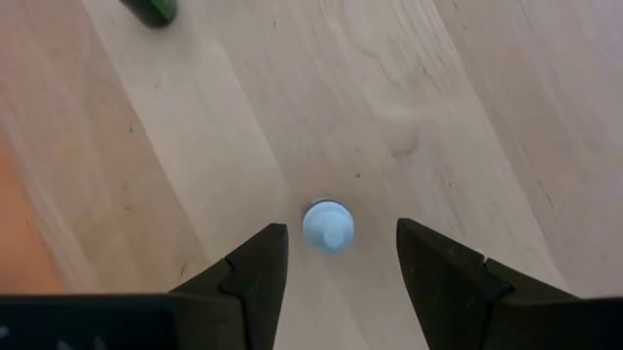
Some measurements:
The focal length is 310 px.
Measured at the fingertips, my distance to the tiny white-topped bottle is 0.011 m.
